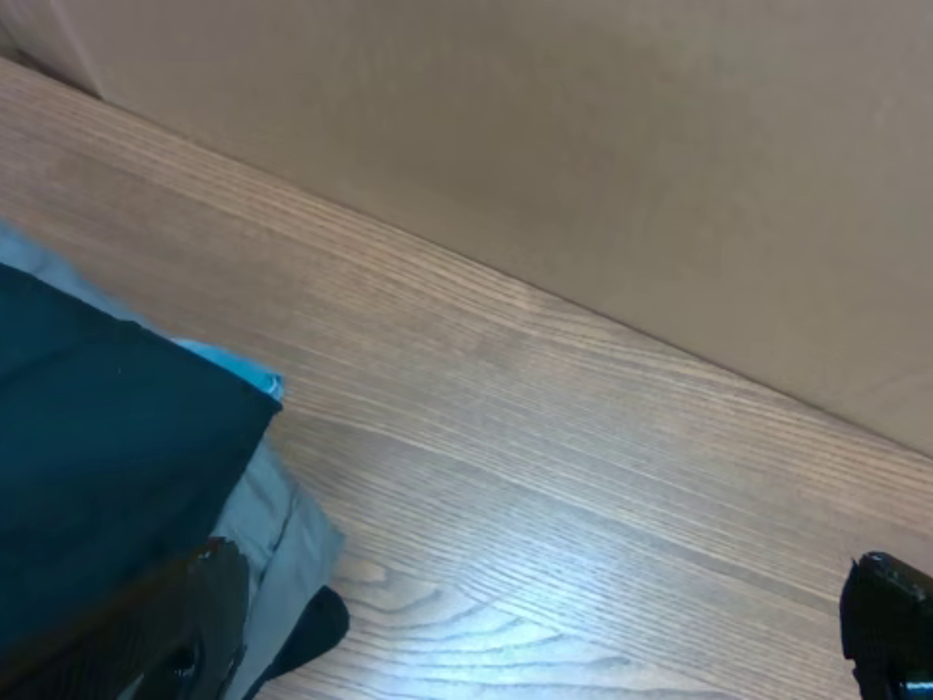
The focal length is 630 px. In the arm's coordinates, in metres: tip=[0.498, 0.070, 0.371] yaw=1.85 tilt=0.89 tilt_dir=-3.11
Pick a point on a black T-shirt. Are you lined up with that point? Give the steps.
Black T-shirt: pixel (43, 467)
Going straight down, the gripper lands at: (385, 606)
Error right in the picture ≈ -0.164 m
Error up in the picture ≈ 0.052 m
Picture right, in the arm's axes = (cos(yaw), sin(yaw)) = (cos(1.85), sin(1.85)) = (-0.276, 0.961)
Picture up, in the arm's axes = (-sin(yaw), cos(yaw)) = (-0.961, -0.276)
Move = error right × picture right + error up × picture up = -0.164 × (-0.276, 0.961) + 0.052 × (-0.961, -0.276) = (-0.005, -0.172) m
New position = tip + move = (0.498, 0.070) + (-0.005, -0.172) = (0.493, -0.102) m
Length of the move = √((-0.005)² + (-0.172)²) = 0.172 m
Lined up (within 0.02 m)? 0.172 ≥ 0.02, so no
